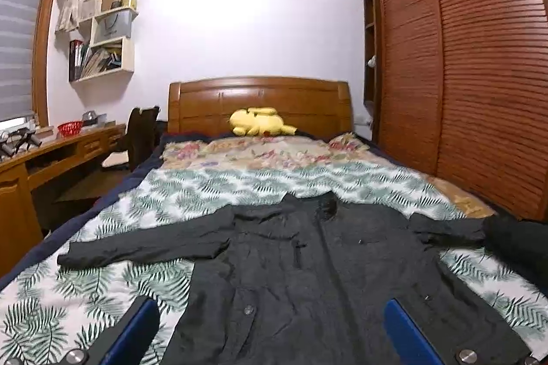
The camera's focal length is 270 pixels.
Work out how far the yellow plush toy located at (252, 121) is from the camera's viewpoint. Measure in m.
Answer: Depth: 1.776 meters.
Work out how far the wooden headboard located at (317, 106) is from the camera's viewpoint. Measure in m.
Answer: Depth: 1.982 meters.
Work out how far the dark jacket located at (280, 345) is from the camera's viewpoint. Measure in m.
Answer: Depth: 0.322 meters.
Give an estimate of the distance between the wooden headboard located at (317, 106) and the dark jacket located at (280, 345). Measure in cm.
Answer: Just about 201.5 centimeters.
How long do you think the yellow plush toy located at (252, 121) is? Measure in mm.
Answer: Probably 384 millimeters.
